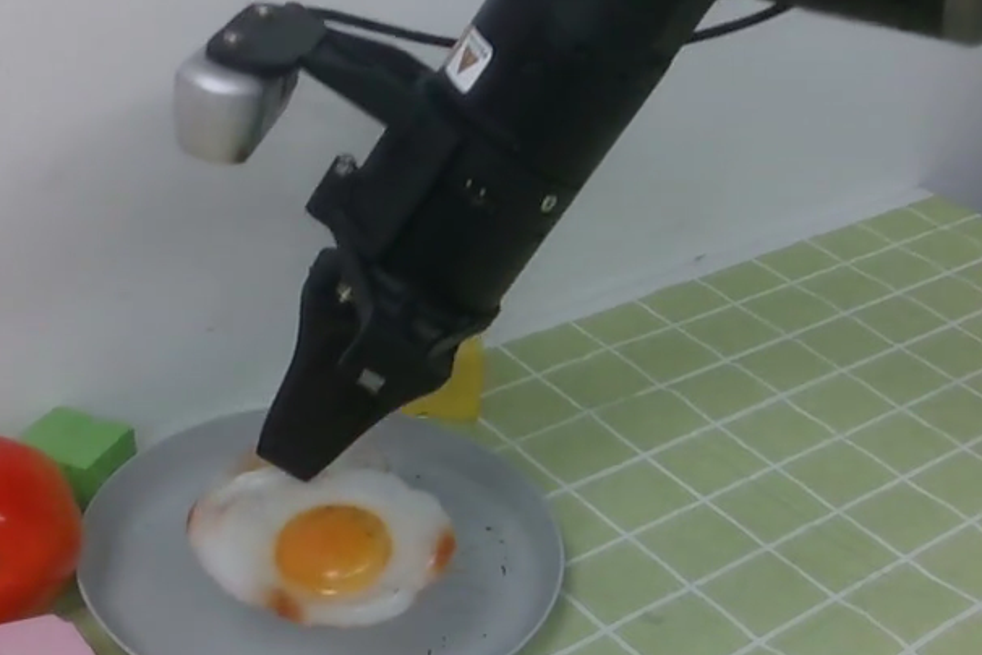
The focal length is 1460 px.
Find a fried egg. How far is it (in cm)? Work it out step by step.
Position in the image: (324, 547)
Edges: (195, 551), (452, 529)
Size in the image = sqrt((452 - 195)**2 + (551 - 529)**2) = 258 px
True size ~ 10.4 cm
Depth = focal length * true size / size in the image = 1460 * 10.4 / 258 = 58.9 cm
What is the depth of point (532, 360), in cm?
81.6
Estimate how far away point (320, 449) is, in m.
0.514
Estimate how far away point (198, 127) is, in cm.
42.1
